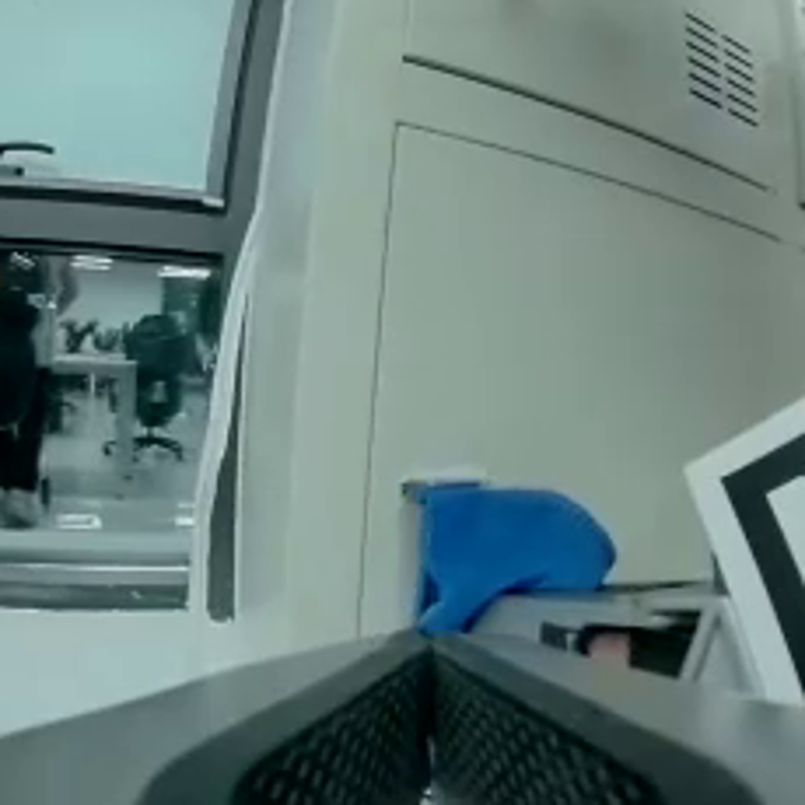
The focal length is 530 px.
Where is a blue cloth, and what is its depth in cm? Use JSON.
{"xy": [488, 540], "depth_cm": 19.8}
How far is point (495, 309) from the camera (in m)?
0.226
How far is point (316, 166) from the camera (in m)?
0.198
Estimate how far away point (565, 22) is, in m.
0.237
